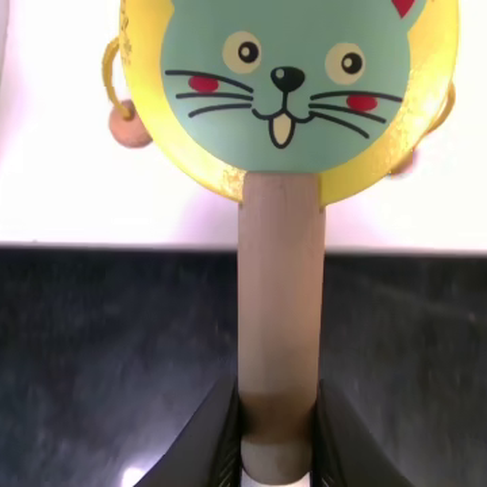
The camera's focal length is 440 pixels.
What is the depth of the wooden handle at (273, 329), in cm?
8.1
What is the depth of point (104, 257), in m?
0.182
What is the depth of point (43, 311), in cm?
18.0
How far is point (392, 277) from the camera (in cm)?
18.8
